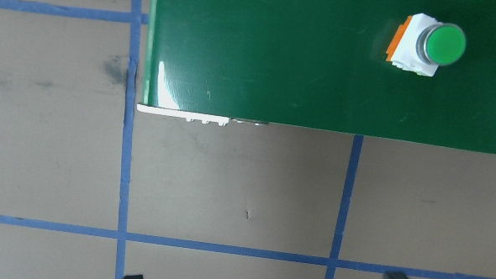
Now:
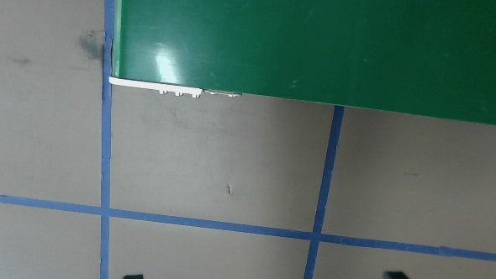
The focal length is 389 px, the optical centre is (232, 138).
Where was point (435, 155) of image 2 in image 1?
[451, 183]
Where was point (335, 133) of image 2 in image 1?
[354, 160]
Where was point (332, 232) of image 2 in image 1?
[349, 258]
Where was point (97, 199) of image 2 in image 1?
[114, 223]
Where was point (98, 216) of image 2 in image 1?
[114, 240]
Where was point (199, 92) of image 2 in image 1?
[226, 120]
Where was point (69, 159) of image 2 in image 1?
[87, 182]
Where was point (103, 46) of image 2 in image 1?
[127, 71]
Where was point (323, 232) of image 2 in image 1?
[340, 258]
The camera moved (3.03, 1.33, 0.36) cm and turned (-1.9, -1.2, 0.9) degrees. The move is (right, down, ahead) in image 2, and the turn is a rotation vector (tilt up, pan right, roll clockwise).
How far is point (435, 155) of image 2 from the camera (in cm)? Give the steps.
Match in image 1: (451, 183)
Lens distortion: small
With the camera's turn undone = (451, 183) rotated by (1.9, 1.2, -0.9) degrees = (462, 167)
Disparity in x = 462 - 435 = 27 px
Pixels from centre = 462 - 232 = 230 px
Depth = (focal length * move right - pixels from centre * move ahead) / disparity = (389 * 3.03 - 230 * 0.36) / 27 = (1178.67 - 82.8) / 27 = 1095.87 / 27 = 40.6 cm
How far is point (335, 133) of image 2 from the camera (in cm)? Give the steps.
Match in image 1: (354, 160)
Lens distortion: small
With the camera's turn undone = (354, 160) rotated by (1.9, 1.2, -0.9) degrees = (363, 145)
Disparity in x = 363 - 335 = 28 px
Pixels from centre = 363 - 232 = 131 px
Depth = (focal length * move right - pixels from centre * move ahead) / disparity = (389 * 3.03 - 131 * 0.36) / 28 = (1178.67 - 47.16) / 28 = 1131.51 / 28 = 40.4 cm
